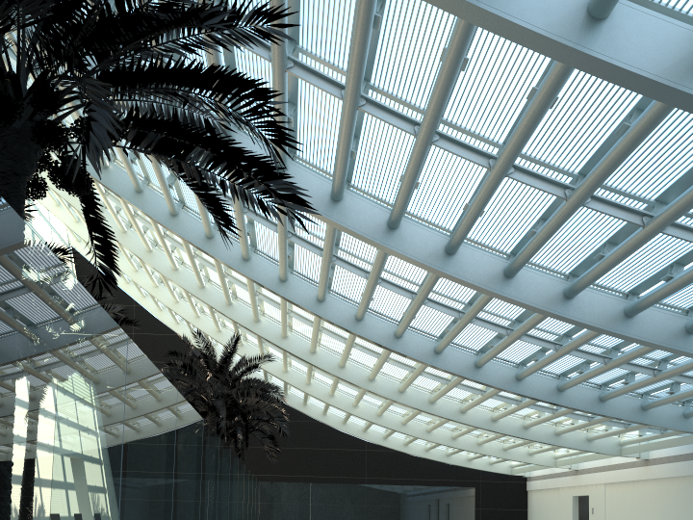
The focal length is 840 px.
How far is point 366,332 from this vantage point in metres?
18.8

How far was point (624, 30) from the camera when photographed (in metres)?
7.27

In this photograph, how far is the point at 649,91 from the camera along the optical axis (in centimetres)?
730

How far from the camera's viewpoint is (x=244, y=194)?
340 inches

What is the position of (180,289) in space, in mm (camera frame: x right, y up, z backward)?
(-5565, -966, -28317)

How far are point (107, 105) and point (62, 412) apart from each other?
8.27 feet

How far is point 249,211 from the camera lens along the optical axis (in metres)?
16.4

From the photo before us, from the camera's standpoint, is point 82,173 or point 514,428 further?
point 514,428

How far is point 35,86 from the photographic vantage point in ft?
23.5

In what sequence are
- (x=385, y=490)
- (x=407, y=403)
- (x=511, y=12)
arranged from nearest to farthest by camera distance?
(x=511, y=12) → (x=407, y=403) → (x=385, y=490)

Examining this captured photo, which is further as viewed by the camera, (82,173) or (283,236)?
(283,236)

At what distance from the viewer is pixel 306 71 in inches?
414

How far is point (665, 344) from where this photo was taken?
1289 cm

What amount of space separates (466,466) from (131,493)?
31.3 m

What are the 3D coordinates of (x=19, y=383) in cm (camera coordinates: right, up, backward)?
(-150, -55, -376)

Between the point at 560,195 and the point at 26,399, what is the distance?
7.70m

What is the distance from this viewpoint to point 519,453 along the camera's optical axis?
3037 cm

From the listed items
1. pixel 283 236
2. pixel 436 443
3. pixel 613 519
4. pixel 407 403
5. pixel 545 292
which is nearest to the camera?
pixel 545 292

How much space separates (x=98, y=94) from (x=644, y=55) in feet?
13.9

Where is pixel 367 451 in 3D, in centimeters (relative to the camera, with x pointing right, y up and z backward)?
(95, -836, -3648)

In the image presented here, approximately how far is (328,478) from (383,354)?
16663 mm

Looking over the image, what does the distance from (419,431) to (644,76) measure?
2440 cm

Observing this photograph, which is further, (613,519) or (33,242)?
(613,519)
